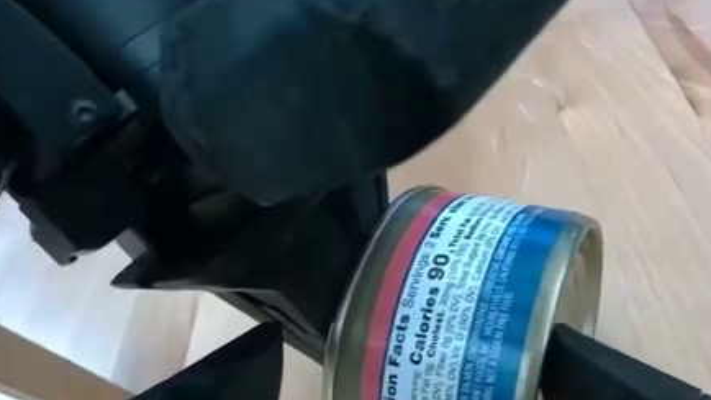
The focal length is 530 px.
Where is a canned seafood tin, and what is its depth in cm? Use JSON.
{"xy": [480, 268], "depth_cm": 9.9}
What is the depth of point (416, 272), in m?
0.103
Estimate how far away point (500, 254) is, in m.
0.100
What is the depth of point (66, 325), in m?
0.300
